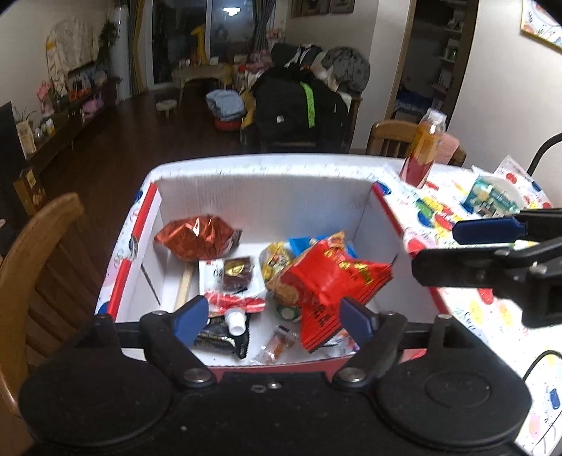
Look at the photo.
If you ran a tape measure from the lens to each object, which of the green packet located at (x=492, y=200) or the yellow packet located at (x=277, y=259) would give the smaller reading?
The yellow packet
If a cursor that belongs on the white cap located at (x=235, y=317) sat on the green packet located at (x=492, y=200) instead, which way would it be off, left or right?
Right
